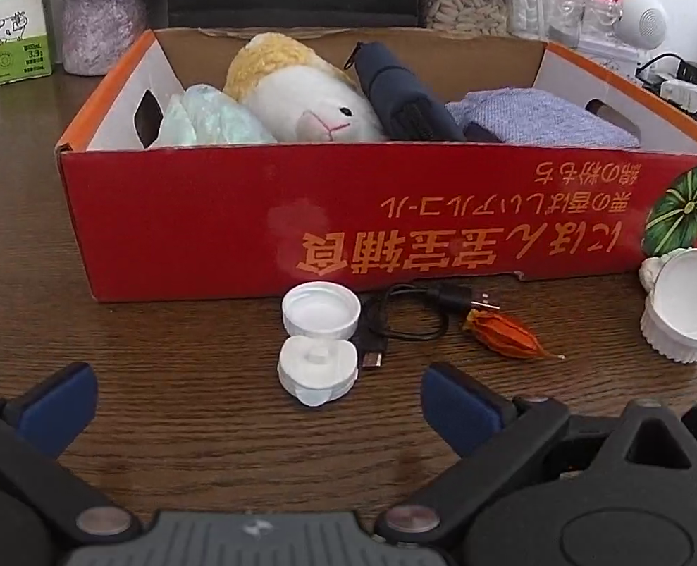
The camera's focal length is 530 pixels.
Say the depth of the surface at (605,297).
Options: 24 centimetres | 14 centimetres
24 centimetres
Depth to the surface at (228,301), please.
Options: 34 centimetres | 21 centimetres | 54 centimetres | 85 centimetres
21 centimetres
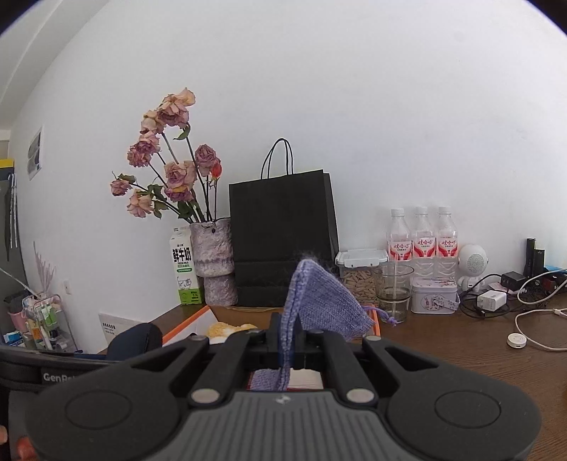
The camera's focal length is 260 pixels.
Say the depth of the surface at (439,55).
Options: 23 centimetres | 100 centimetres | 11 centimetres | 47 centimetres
47 centimetres
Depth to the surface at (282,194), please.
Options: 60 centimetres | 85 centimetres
60 centimetres
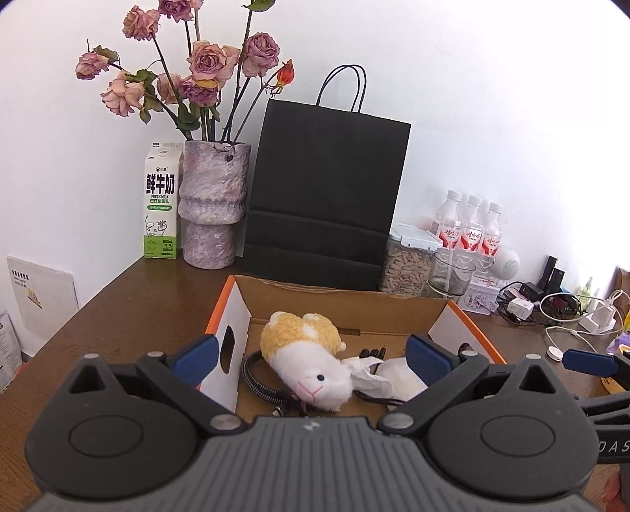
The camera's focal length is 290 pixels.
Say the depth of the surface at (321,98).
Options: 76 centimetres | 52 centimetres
52 centimetres
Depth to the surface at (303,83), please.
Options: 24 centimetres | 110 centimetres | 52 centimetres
52 centimetres
